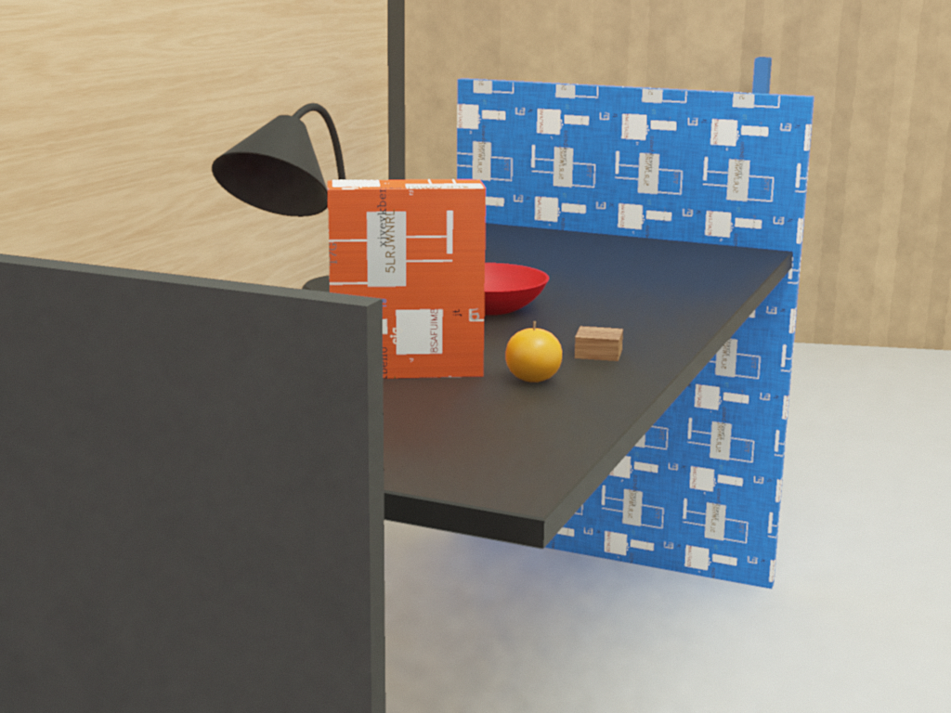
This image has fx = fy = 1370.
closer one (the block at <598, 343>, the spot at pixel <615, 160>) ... The block at <598, 343>.
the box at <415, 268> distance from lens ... 1.53 m.
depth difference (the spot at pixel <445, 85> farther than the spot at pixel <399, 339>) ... 2.32 m.
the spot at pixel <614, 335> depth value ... 1.65 m.
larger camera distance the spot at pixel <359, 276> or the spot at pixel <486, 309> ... The spot at pixel <486, 309>.
